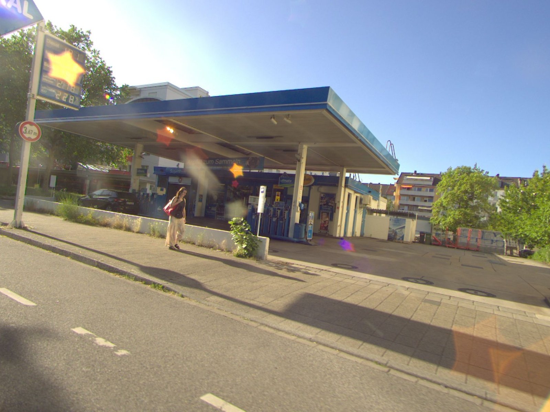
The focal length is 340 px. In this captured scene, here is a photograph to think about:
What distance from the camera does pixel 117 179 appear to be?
5046 cm

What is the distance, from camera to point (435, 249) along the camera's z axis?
22079mm

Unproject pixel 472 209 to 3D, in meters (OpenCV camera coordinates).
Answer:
(24.14, 0.42, 41.30)

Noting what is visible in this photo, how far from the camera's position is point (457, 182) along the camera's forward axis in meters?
43.7

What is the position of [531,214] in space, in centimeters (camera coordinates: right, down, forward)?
(1850, 62, 2433)

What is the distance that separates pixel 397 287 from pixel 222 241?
5.18 m

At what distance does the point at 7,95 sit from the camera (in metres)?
28.4

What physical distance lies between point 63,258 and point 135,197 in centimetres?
1260

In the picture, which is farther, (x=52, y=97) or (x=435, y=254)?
(x=435, y=254)

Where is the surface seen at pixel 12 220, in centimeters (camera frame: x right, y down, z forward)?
(-949, 50, 1230)

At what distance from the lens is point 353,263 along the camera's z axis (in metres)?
10.8

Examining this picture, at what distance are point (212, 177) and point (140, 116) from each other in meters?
12.8

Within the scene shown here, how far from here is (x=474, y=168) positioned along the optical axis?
4562 cm

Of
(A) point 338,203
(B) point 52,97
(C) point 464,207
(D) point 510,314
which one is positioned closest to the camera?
(D) point 510,314

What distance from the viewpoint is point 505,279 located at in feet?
36.1

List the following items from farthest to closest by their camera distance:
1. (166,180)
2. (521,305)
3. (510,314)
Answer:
(166,180)
(521,305)
(510,314)

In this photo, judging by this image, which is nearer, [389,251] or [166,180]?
[389,251]

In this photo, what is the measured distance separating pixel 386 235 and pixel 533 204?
9.79 m

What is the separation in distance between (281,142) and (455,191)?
3317 cm

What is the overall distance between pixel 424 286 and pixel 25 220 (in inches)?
531

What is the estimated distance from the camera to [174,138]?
1912 centimetres

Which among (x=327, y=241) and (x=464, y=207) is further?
(x=464, y=207)

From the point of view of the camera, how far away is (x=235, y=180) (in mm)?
26782
